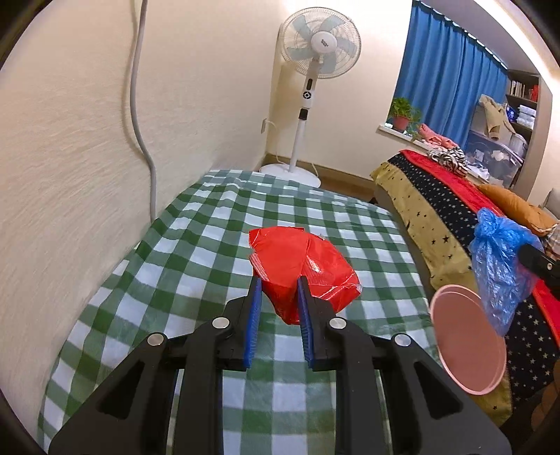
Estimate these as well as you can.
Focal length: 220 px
> Checking: how far is the crumpled red plastic wrapper at (x=305, y=266) from my camera right now (millimetres)? Just the number.
131
> Let me know the depth of the spot at (x=271, y=120). (Unit: millimetres) Just the number.
1336
> Work out how far the spot at (x=330, y=123) is from the camera's viewpoint. (Unit: millimetres) Just the number.
1304
